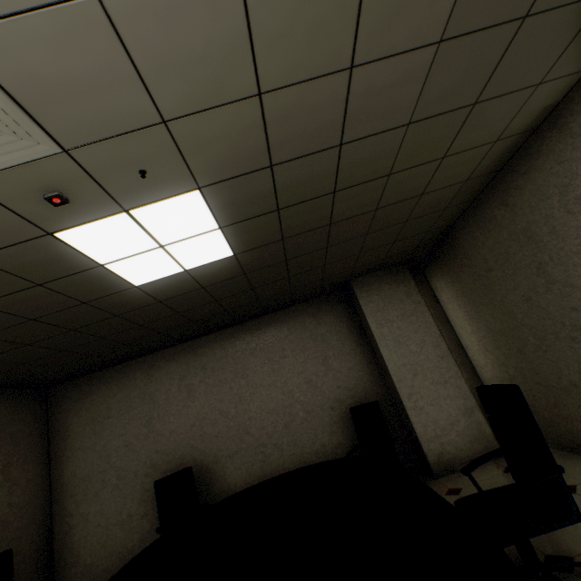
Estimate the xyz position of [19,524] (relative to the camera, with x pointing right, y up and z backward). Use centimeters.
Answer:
(-358, -309, -384)

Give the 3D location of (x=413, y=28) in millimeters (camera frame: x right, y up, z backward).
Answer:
(606, 1290, -1431)

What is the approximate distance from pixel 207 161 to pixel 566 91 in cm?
277

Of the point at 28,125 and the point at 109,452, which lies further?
the point at 109,452

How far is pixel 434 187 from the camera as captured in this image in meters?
2.93

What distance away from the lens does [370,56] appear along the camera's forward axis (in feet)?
4.89

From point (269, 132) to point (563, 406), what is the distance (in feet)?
13.6

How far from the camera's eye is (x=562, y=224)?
2617mm

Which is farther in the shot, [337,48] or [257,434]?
[257,434]

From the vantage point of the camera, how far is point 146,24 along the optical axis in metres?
1.10

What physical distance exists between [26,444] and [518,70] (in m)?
6.94

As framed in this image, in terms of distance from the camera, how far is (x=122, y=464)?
4.48 metres

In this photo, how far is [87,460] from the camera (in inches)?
178

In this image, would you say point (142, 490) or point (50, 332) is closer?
point (50, 332)

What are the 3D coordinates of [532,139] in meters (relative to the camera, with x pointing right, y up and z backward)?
(2.19, 1.37, -2.63)

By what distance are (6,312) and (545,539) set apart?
4731 millimetres

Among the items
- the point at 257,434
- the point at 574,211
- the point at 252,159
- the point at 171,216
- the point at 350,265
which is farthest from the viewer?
the point at 257,434

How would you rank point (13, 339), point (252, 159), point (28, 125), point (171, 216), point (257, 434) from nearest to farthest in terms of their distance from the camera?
point (28, 125)
point (252, 159)
point (171, 216)
point (13, 339)
point (257, 434)

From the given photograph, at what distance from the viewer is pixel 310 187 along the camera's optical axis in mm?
2293

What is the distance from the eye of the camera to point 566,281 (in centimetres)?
274

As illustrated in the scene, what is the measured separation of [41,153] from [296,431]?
4402 mm

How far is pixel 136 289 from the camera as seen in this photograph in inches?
113

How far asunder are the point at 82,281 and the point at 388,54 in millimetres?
2724
